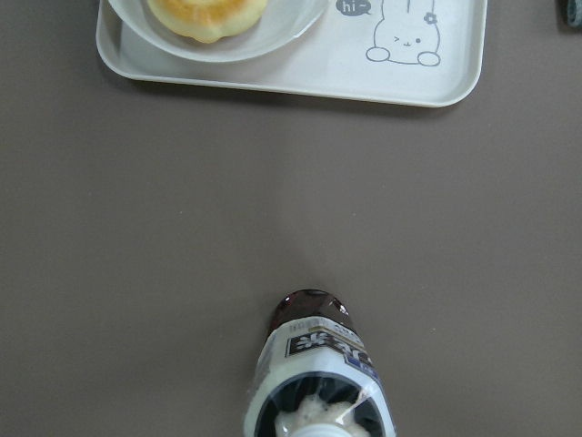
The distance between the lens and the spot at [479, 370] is 33.5 cm.
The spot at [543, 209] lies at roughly 33.7 cm from the camera.
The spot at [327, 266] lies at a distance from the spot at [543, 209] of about 17.9 cm.
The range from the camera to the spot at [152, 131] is 34.5 cm.
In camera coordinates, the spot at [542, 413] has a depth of 33.3 cm.
